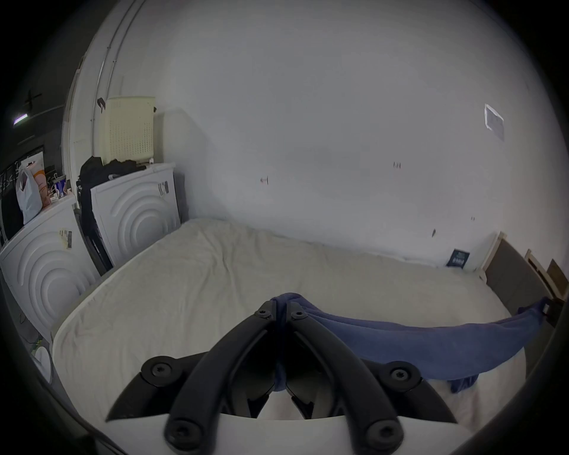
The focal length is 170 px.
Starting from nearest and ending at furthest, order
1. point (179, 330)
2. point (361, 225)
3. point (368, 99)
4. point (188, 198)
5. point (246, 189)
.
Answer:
1. point (179, 330)
2. point (368, 99)
3. point (361, 225)
4. point (246, 189)
5. point (188, 198)

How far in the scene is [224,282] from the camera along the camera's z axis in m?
0.54

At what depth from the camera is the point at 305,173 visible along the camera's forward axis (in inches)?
31.46

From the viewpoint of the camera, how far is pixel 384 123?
0.58 metres

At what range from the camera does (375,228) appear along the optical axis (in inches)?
31.56

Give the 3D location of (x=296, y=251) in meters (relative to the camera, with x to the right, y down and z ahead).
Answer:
(0.055, 0.103, 0.762)

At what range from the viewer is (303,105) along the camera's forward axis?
65.9 centimetres

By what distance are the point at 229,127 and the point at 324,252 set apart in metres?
0.84

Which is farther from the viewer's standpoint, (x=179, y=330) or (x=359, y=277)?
(x=359, y=277)

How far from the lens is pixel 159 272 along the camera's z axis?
51.7cm

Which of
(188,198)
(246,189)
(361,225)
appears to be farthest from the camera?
(188,198)

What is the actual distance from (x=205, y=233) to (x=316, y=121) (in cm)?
77.3

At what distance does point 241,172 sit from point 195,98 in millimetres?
622

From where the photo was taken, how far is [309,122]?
2.257 ft

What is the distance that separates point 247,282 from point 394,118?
3.059 ft

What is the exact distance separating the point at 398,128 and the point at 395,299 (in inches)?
29.04

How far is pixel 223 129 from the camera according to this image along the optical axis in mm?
816

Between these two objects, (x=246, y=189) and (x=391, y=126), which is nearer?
(x=391, y=126)

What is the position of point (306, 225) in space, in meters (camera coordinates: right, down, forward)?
(0.120, -0.014, 0.913)

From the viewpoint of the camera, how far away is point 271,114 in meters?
0.72

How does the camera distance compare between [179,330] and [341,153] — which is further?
[341,153]

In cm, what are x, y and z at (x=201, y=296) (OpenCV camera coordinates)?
(-26.4, 21.7, 46.9)

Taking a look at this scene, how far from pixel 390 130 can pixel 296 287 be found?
0.79 m
